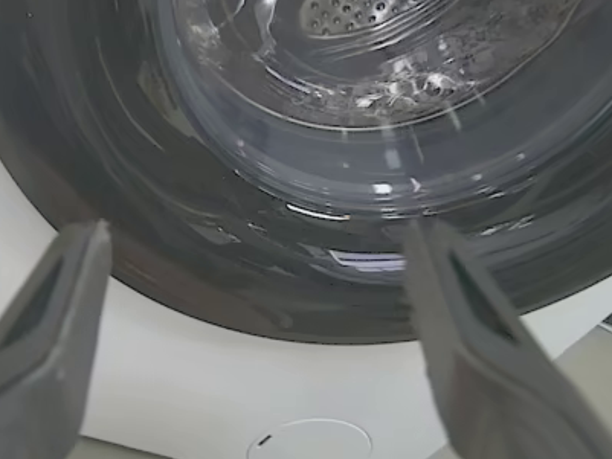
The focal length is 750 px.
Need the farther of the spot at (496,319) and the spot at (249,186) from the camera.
the spot at (249,186)

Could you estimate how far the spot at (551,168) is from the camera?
~49.8 cm

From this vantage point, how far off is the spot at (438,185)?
~50.8 cm

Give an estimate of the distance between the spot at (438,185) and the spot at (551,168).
~7.4 cm

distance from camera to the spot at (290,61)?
~45.1 cm

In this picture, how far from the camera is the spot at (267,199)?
~46.8 cm

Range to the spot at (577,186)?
~49.8 cm

